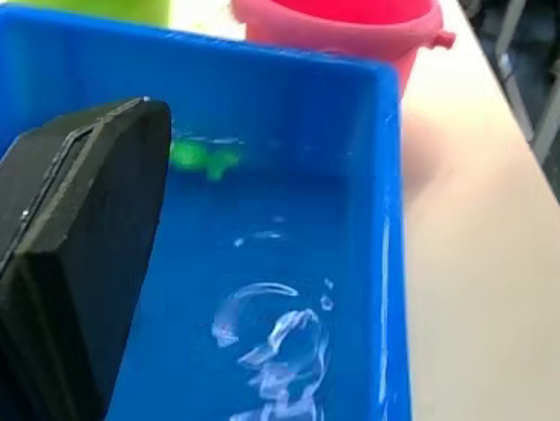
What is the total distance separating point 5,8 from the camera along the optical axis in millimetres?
276

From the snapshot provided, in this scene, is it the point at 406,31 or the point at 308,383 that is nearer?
the point at 308,383

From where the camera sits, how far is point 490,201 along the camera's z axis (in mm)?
335

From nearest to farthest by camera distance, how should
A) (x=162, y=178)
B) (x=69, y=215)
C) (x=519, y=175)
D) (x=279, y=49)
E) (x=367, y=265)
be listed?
1. (x=69, y=215)
2. (x=162, y=178)
3. (x=367, y=265)
4. (x=279, y=49)
5. (x=519, y=175)

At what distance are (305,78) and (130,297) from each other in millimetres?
203

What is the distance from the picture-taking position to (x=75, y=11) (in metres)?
0.314

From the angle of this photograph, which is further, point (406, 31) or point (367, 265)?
point (406, 31)

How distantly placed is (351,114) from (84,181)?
0.722 ft

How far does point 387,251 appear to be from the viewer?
7.10 inches

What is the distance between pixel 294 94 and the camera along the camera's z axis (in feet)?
0.902

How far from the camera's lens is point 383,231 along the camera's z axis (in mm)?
187

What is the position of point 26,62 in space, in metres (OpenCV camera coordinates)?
(-0.119, -0.070, 0.287)

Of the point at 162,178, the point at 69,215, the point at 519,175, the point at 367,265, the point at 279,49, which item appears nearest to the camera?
the point at 69,215

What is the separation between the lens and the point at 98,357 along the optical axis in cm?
7.2

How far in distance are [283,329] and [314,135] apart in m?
0.098

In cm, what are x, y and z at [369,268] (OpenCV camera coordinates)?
(2.7, 1.7, 18.1)

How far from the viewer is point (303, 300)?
240 millimetres

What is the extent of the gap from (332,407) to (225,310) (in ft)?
0.182

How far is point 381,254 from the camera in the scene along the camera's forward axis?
0.181 metres

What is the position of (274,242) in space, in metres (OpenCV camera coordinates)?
(-0.002, 0.013, 0.267)

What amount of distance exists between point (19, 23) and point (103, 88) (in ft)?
0.150

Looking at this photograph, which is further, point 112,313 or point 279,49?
point 279,49
